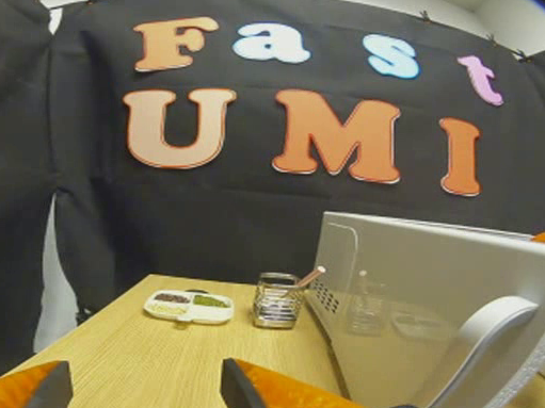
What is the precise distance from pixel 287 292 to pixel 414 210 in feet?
1.638

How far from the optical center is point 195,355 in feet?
1.417

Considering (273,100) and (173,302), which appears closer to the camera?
(173,302)

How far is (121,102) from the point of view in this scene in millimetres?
958

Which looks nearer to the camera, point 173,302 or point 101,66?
point 173,302

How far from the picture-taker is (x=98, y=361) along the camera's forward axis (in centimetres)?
35.0

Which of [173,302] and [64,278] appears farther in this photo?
[64,278]

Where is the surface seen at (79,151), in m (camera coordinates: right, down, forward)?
(-0.606, -0.208, 0.962)

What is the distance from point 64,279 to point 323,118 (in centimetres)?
102.5

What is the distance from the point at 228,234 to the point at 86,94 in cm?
71.7

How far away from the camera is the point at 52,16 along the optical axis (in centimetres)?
95.0

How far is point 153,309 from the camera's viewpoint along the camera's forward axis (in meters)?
0.558

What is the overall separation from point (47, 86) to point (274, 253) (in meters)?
0.971

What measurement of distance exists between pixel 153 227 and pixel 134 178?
0.579 feet

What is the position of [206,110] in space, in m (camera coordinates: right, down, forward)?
(-0.175, -0.310, 0.946)

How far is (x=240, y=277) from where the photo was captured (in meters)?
0.912

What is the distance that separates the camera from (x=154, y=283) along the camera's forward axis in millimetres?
784

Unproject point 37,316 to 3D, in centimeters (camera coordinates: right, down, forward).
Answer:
(-76.6, 44.0, 88.7)

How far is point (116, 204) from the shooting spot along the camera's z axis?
0.947 meters

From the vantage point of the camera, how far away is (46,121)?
36.36 inches

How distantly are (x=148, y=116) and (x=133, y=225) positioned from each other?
0.379 m
